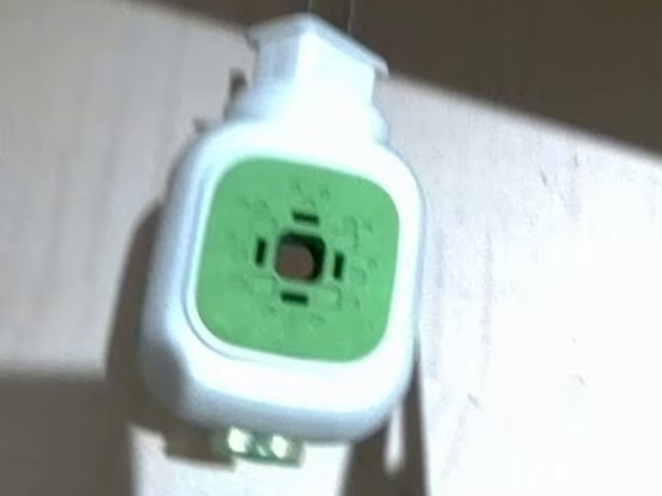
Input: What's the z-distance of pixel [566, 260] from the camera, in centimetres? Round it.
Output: 28 centimetres.
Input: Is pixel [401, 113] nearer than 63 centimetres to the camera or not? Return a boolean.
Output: True
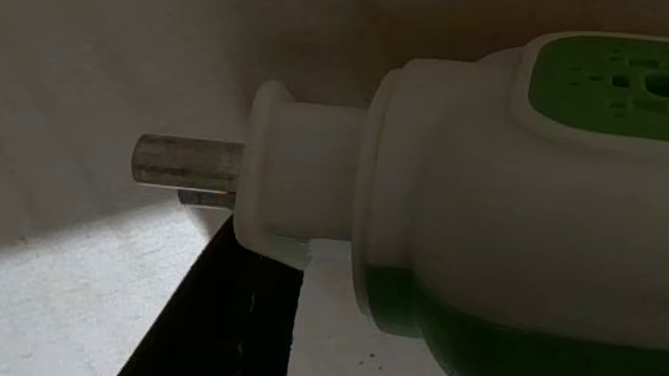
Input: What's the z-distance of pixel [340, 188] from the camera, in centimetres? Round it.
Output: 10 centimetres.
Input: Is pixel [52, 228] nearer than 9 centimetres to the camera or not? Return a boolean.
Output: False
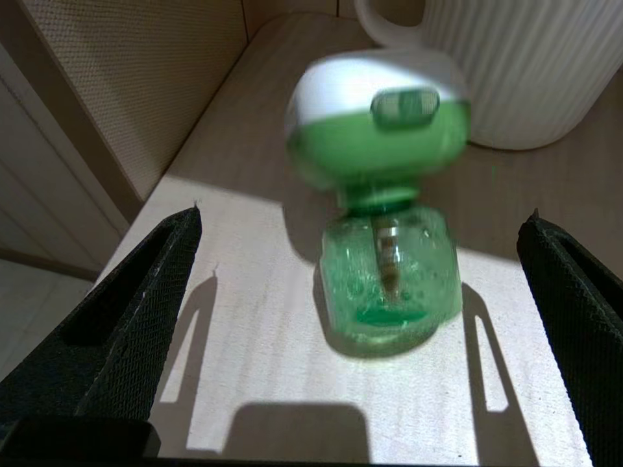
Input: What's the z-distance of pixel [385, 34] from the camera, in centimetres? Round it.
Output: 20 centimetres.
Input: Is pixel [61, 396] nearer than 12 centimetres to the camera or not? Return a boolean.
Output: True
